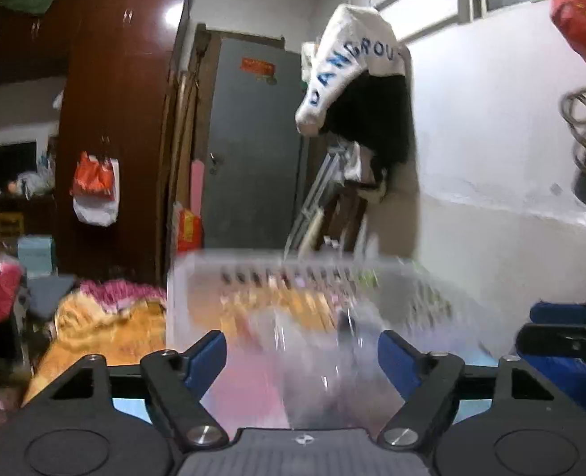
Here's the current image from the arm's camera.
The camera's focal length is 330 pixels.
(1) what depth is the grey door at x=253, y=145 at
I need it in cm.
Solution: I'd estimate 247.0 cm.
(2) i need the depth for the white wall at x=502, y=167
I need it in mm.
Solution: It's 813 mm away.
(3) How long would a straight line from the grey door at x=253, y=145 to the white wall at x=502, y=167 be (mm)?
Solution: It comes to 1954 mm.
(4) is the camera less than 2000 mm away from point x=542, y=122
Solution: yes
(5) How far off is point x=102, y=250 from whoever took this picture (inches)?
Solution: Depth: 78.1 in.
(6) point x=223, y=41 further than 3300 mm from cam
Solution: no
